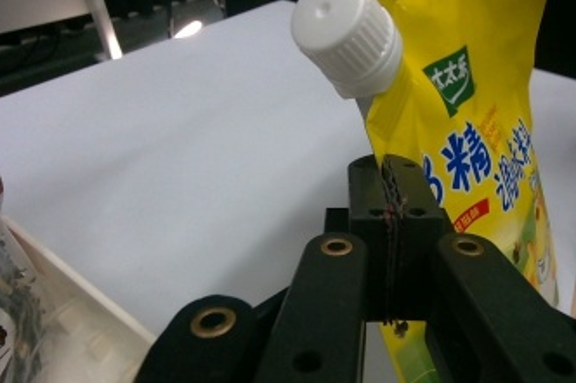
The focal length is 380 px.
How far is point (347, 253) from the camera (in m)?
0.073
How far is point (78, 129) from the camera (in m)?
0.324
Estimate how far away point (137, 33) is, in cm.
199.8
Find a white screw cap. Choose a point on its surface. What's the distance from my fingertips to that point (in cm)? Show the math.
Where the fingertips would meet: pixel (377, 200), depth: about 11.4 cm
White screw cap: pixel (346, 33), depth: about 9.0 cm
Forward = object depth - fingertip depth = 9.0 - 11.4 = -2.4 cm
Right of the fingertips: about -0.9 cm
Down from the fingertips: about -4.2 cm
Distance = sqrt(forward^2 + right^2 + down^2) = sqrt((-2.4)^2 + (-0.9)^2 + (-4.2)^2) = 4.9 cm
